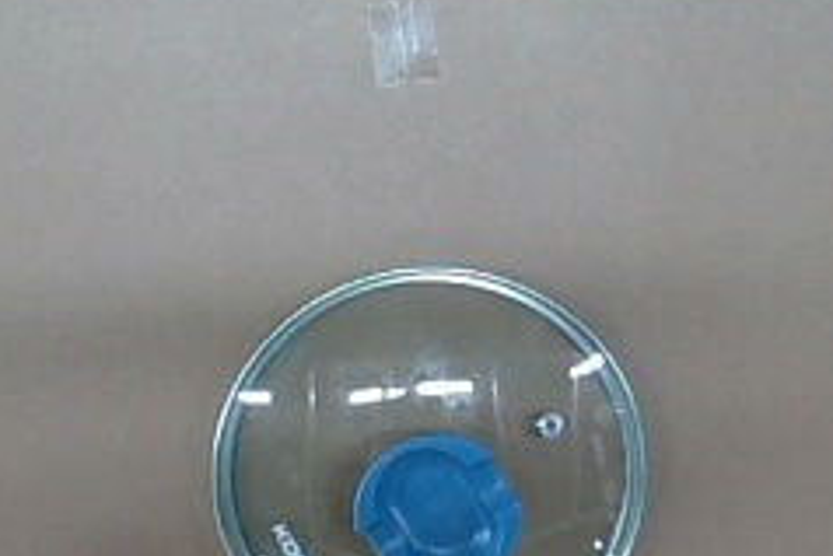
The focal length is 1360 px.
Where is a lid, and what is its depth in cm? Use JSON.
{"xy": [432, 438], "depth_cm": 53.7}
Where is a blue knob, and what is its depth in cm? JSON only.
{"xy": [439, 508], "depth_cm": 49.2}
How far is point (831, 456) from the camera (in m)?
0.541
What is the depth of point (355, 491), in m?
0.543
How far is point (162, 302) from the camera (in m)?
0.527
